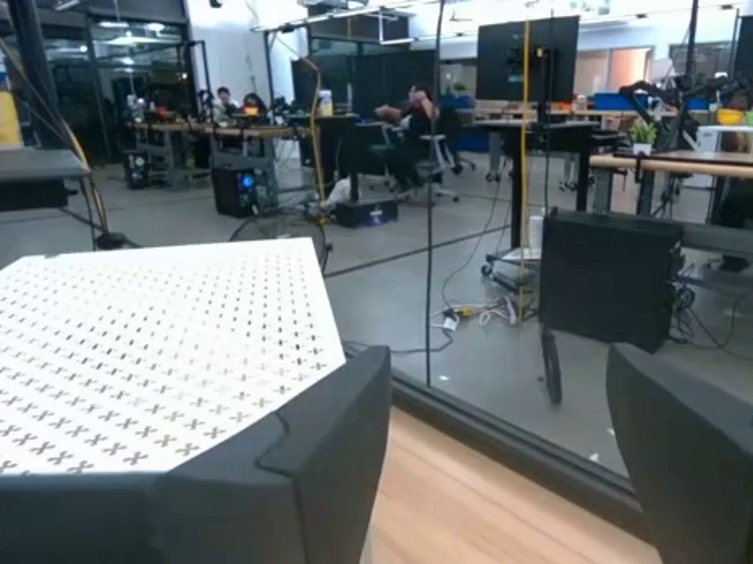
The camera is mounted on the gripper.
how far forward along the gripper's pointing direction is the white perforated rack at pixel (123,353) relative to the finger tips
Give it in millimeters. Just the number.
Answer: 124
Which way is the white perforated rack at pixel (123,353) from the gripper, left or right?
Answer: left
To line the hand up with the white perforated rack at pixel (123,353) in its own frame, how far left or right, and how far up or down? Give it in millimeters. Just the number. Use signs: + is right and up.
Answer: [-169, -66]
